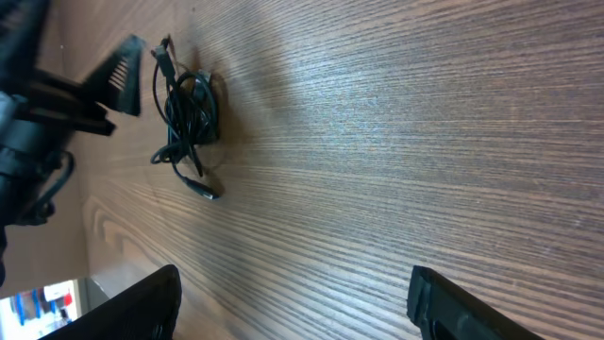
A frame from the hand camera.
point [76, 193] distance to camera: 78.9 centimetres
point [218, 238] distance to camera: 32.9 centimetres
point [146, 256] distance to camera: 49.2 centimetres
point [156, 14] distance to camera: 37.5 centimetres
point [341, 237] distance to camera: 21.4 centimetres
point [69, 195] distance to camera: 77.8 centimetres
